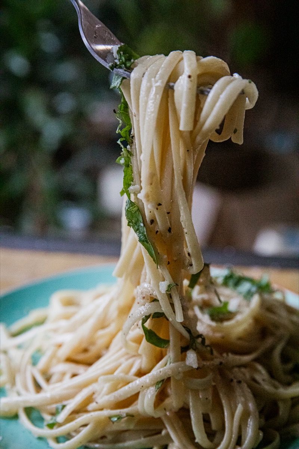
Operator: Range to the chopped basil leaf at pixel (139, 227) (centimeters)?
Robot: 27.0
Operator: how long is the chopped basil leaf at pixel (139, 227)
Answer in centimeters.
Robot: 3.0
